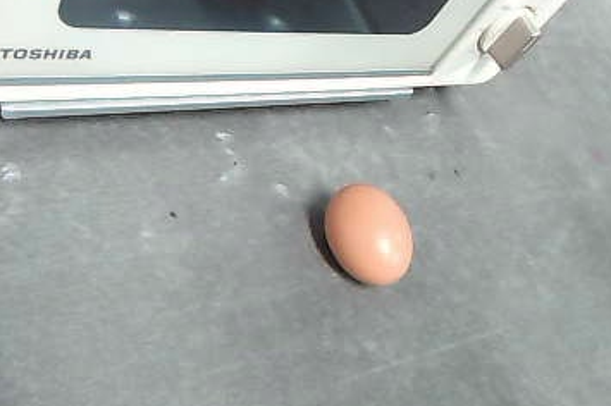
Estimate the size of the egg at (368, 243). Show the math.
Real size ≈ 5.4 cm
Endpoints: (368, 184), (368, 282)
Size in the image = 282 - 184 = 98 px
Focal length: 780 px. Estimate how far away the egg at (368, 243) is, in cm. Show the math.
Distance from the camera = focal length * real size / size in the image = 780 * 5.4 / 98 = 43.0 cm
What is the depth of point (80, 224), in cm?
37.1
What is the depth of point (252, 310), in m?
0.39
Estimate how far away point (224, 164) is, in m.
0.43
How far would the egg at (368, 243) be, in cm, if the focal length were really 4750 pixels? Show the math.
Distance from the camera = focal length * real size / size in the image = 4750 * 5.4 / 98 = 261.7 cm
